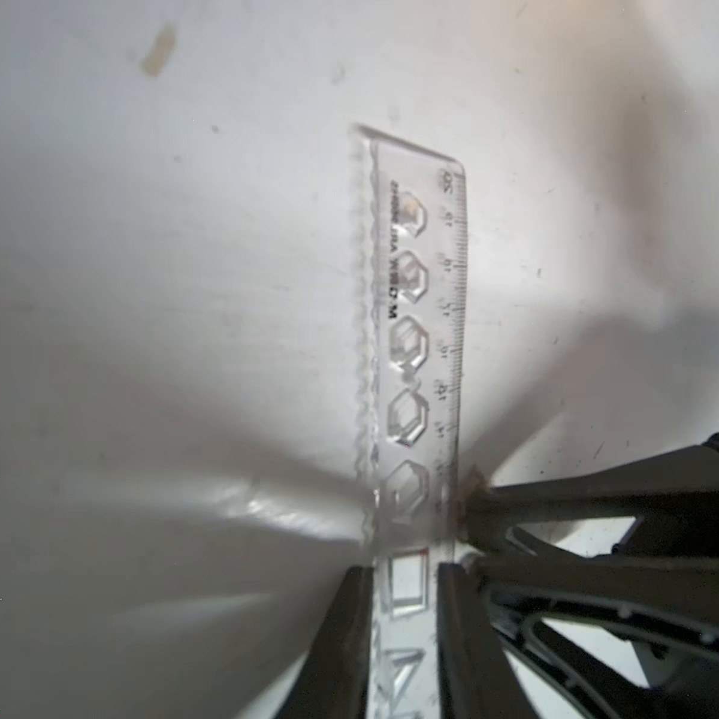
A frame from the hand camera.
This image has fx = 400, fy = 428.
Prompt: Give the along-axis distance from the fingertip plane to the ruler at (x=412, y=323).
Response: 1.0 in.

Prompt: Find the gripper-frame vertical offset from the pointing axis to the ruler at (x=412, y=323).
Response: Up: 2.0 in.

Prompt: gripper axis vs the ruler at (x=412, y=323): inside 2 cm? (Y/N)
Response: N.

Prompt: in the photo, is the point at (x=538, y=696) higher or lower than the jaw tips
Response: Lower.

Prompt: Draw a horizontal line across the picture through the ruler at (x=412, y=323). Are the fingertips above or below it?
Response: Below.

